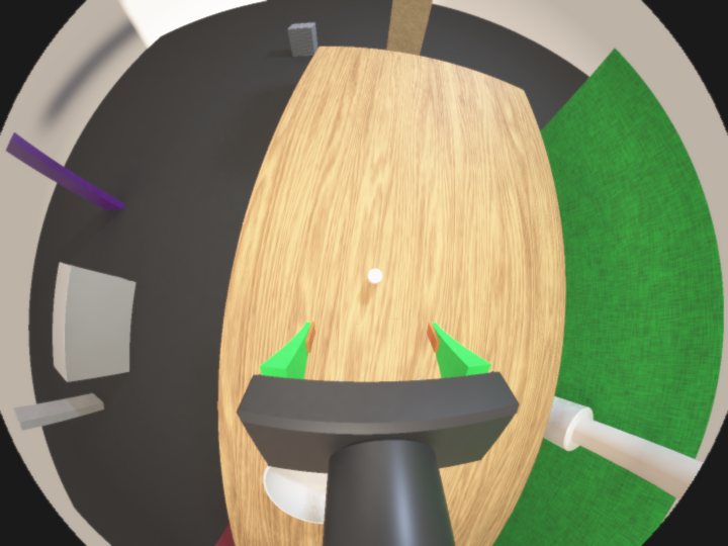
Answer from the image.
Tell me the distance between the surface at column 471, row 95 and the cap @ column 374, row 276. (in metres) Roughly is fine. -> 0.44 metres
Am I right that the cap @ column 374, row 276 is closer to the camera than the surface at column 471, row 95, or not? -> Yes
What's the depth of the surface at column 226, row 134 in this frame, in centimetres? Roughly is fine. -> 123 centimetres
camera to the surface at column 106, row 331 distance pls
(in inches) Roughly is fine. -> 31 inches
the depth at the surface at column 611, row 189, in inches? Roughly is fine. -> 12 inches
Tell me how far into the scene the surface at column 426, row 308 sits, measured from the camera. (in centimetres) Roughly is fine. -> 30 centimetres
